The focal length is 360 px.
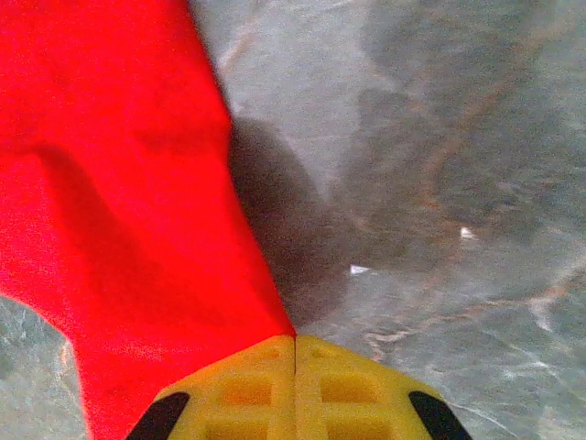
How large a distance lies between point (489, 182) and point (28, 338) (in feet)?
0.843

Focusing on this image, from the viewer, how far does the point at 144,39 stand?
0.294ft

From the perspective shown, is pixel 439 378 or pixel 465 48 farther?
pixel 439 378

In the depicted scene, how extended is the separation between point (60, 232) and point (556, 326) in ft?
0.535

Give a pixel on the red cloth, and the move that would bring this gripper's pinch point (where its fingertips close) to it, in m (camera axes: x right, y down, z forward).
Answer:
(137, 237), offset (-0.057, -0.028, 0.035)

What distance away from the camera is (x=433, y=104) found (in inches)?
3.00

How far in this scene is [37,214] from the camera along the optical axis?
0.138 meters

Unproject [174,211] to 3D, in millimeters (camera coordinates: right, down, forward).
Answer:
(-38, -2, 112)

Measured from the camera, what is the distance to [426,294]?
0.100 metres

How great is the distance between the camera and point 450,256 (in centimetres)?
9.2

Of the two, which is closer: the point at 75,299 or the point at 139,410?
the point at 75,299

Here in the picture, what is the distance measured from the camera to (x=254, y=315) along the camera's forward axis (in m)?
0.122

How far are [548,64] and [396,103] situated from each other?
2.8 cm

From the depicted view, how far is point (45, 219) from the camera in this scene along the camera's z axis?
5.39 inches

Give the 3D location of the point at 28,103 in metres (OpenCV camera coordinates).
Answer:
(-0.086, -0.037, 0.114)

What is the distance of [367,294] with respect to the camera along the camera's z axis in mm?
107

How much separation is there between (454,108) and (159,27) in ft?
0.237
